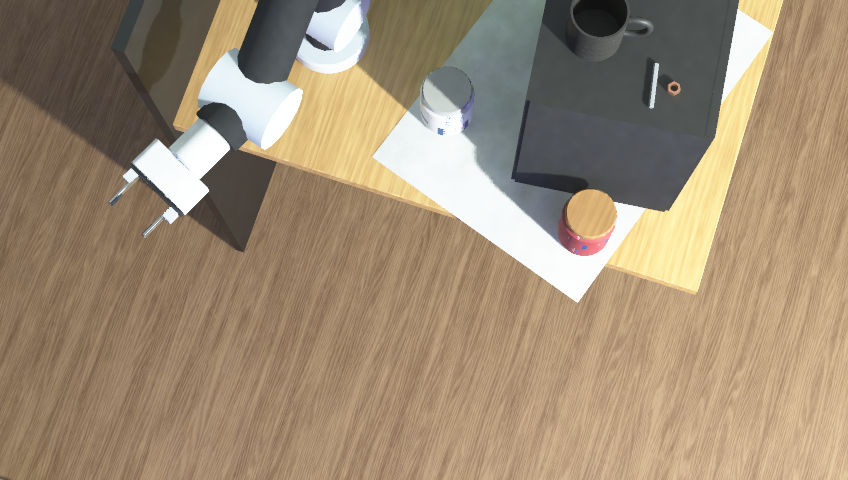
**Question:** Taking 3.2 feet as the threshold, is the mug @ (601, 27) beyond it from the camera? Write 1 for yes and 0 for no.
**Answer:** 1

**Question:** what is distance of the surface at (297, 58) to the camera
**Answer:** approximately 8.0 feet

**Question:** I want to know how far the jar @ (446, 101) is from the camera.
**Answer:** approximately 7.5 feet

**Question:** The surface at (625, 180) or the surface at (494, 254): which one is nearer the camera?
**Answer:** the surface at (625, 180)

